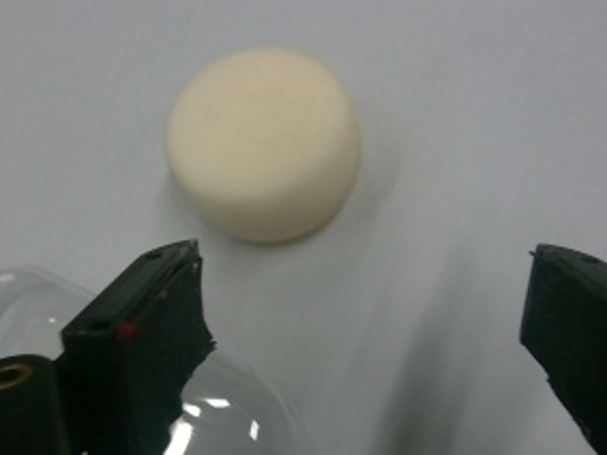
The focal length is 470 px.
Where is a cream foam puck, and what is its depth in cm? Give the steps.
Location: (264, 138)
Edges: (209, 64), (325, 224)
Size in pixels = √((325 - 209)² + (224 - 64)²) = 198 px
Actual size ≈ 6.8 cm
Distance = focal length · actual size / size in pixels = 470 · 6.8 / 198 = 16.1 cm
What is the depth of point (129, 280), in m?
0.083
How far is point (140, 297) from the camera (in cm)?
7.6
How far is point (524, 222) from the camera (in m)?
0.163
